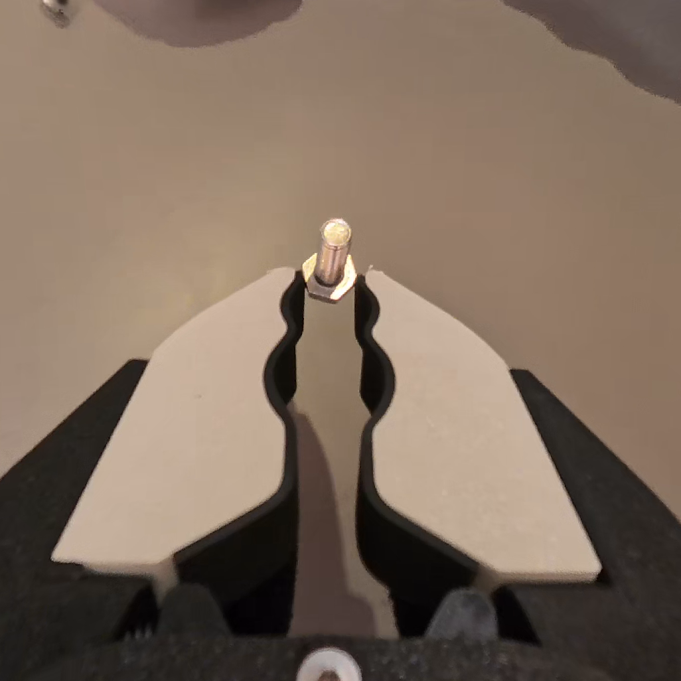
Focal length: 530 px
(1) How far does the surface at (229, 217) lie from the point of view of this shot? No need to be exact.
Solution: 9 in.
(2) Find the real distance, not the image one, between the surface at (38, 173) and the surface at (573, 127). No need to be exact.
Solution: 11 in.
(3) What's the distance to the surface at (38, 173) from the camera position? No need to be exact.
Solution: 8 in.
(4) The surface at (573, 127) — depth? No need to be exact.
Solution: 12 in.
